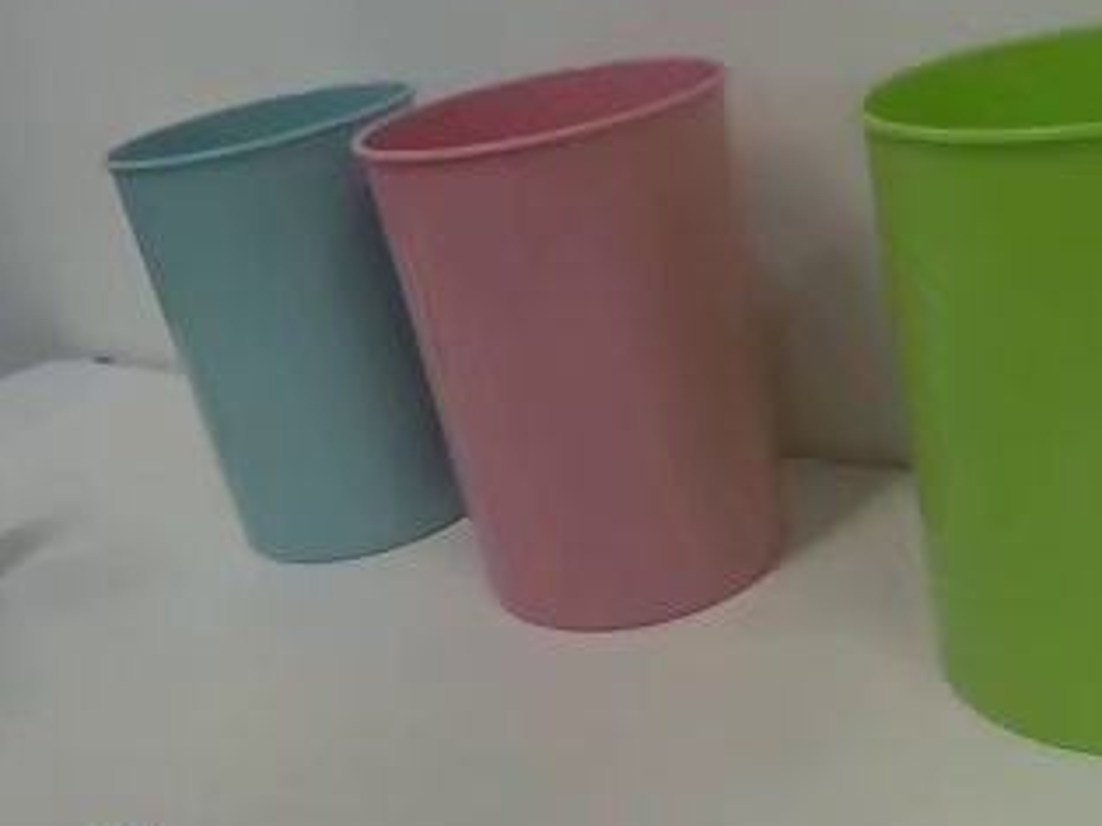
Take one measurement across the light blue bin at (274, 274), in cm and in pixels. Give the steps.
Real size: about 26.8 cm
Edge pixels: (255, 104), (346, 557)
Apparent size = sqrt((346 - 255)^2 + (557 - 104)^2) = 462 px
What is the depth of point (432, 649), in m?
0.636
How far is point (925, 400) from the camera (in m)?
0.451
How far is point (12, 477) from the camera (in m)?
0.953
